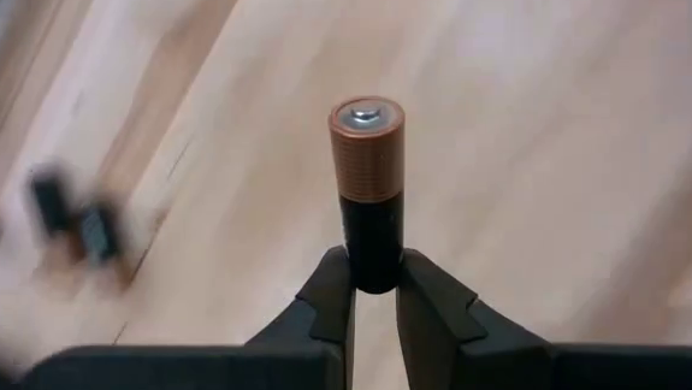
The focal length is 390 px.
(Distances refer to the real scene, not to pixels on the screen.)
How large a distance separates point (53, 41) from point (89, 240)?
0.099m

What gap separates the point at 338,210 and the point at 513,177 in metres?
0.090

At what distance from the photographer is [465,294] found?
3.02 inches

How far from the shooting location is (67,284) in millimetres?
204

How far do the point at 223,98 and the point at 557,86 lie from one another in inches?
6.44

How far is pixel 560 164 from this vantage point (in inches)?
7.72

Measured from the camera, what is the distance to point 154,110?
0.627 feet

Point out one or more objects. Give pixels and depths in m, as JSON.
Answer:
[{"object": "copper-topped battery", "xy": [367, 184], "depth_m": 0.078}]

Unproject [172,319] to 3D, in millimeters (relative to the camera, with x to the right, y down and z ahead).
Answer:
(-93, 67, 208)

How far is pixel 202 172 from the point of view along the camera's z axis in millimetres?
196

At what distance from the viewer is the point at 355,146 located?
73 millimetres

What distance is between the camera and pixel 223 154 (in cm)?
19.5

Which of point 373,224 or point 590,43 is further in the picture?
point 590,43

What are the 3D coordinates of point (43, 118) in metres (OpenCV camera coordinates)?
(-0.150, -0.038, 0.191)

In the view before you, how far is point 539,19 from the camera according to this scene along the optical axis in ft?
0.610

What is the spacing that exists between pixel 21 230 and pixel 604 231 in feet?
0.997

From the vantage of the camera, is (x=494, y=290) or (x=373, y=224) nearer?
(x=373, y=224)
